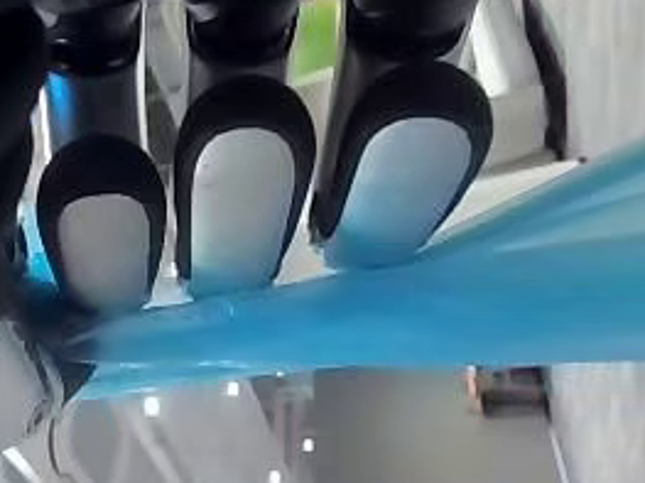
Checking: how far is the surface at (469, 290) from my camera right now (m)? Round it.
Answer: Approximately 0.10 meters
How far away does the surface at (236, 288) sit from the point where this was shot (m)? Round it.
Answer: Approximately 0.11 meters
Find the distance between the surface at (521, 226) and the camera. Use m. Round it.
Answer: Approximately 0.10 meters
How far is the surface at (521, 226) located from the surface at (261, 25) (m)? Round it.
Answer: Approximately 0.04 meters
What depth would a depth sensor at the camera report for the surface at (616, 263) (m)? Round it.
Answer: Approximately 0.09 meters
Distance of the surface at (261, 25) from the lens (m)? Round it.
Answer: Approximately 0.10 meters
